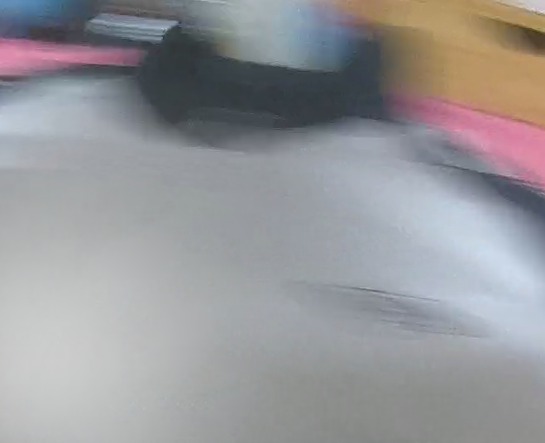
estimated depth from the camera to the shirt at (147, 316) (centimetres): 18.1
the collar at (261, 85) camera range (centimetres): 38.2
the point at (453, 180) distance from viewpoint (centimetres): 27.8
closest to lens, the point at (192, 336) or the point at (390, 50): point at (192, 336)
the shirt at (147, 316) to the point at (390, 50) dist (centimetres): 23.8
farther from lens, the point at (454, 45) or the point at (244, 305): point at (454, 45)
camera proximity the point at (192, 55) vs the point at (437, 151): point at (437, 151)
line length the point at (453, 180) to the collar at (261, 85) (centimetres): 15.1
